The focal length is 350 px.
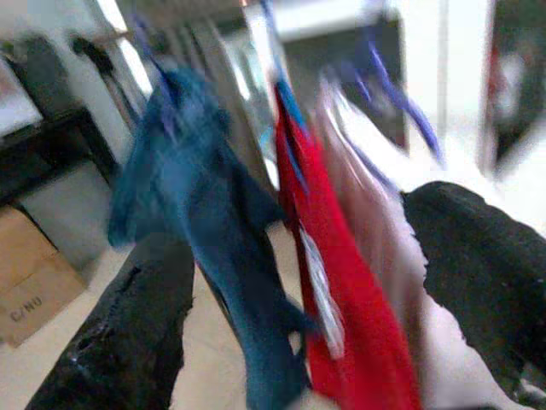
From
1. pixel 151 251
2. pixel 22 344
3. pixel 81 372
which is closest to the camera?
pixel 81 372

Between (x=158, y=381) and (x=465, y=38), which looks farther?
(x=465, y=38)

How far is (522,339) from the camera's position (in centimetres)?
6.2

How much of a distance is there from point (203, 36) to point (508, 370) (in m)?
1.13

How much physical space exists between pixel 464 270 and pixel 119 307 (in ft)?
0.24

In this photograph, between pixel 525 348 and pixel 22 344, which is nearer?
pixel 525 348

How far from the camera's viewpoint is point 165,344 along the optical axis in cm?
7.2

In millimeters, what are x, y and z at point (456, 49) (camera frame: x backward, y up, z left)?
(-514, 224, -273)

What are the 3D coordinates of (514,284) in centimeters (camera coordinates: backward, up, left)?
(-6.3, -1.5, -4.4)

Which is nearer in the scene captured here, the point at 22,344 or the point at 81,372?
the point at 81,372

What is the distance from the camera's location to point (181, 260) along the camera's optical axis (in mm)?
88

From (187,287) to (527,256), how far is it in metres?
0.07

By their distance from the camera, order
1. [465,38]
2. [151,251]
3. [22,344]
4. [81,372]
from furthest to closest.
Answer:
1. [22,344]
2. [465,38]
3. [151,251]
4. [81,372]

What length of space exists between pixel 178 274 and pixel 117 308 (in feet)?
0.07

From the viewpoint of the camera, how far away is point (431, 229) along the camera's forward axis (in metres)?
0.09

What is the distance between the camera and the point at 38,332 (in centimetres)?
100.2

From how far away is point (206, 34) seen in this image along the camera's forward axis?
1.04 metres

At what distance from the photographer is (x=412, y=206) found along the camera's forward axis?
3.89 inches

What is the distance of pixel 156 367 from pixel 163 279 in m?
0.02

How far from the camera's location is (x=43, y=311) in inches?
42.58

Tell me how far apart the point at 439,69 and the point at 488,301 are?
55.9cm

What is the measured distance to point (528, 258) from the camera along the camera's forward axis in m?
0.06

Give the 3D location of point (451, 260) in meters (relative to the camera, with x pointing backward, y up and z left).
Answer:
(-0.082, -0.014, -0.042)
